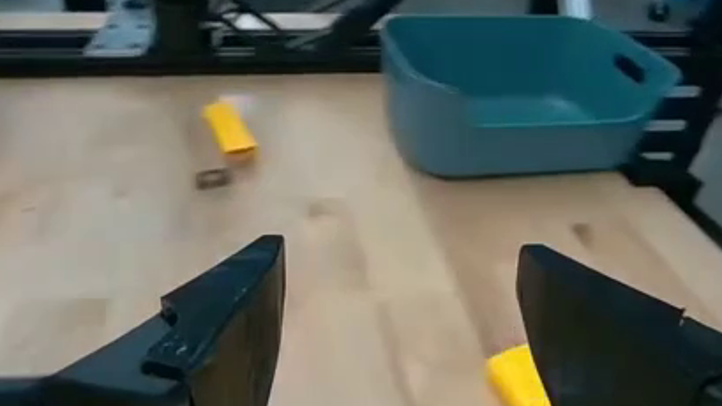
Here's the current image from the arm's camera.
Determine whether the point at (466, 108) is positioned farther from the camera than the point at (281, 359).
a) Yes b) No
a) Yes
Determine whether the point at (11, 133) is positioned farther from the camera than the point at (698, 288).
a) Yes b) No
a) Yes
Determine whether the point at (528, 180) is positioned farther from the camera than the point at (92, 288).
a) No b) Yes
b) Yes
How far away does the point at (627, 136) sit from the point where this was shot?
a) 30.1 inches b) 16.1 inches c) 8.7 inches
b) 16.1 inches
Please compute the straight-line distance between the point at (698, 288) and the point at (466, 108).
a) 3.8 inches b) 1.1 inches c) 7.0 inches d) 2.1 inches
c) 7.0 inches
